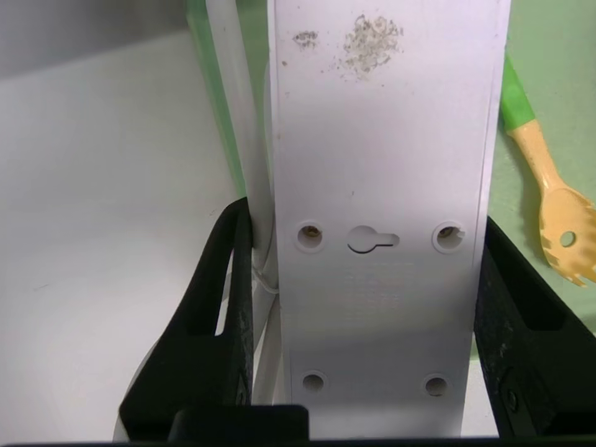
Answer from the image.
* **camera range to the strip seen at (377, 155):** 9.7cm
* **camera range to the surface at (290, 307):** 10.7cm
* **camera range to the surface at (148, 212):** 25.5cm
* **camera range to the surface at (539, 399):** 7.1cm
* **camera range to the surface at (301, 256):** 10.4cm
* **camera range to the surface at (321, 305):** 10.6cm
